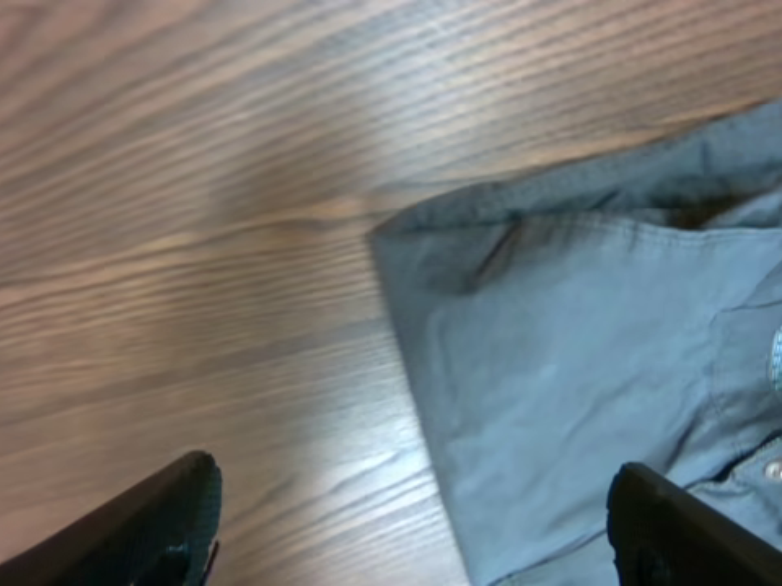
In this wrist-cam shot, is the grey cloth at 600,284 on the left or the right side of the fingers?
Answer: Right
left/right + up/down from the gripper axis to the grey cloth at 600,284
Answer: 103 millimeters to the right and 54 millimeters down
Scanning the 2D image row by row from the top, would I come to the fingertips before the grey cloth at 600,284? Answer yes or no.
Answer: No
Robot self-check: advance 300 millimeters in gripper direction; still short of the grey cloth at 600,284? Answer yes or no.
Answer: No
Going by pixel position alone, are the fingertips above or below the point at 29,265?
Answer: Below
